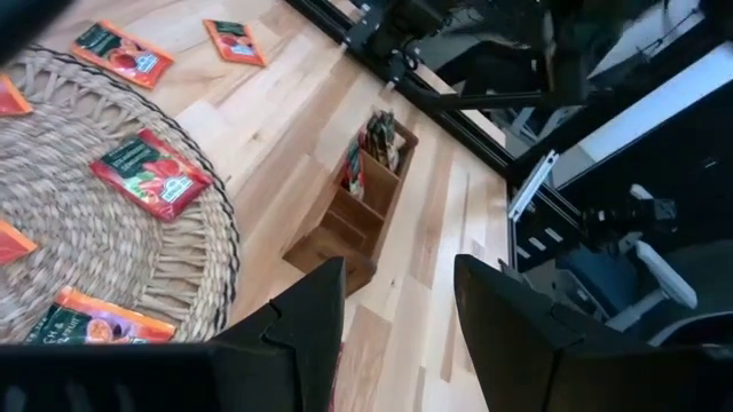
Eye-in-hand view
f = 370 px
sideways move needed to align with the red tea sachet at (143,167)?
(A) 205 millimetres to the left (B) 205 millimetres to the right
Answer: (A)
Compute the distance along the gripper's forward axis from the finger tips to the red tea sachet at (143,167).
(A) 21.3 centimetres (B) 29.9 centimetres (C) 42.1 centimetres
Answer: (A)
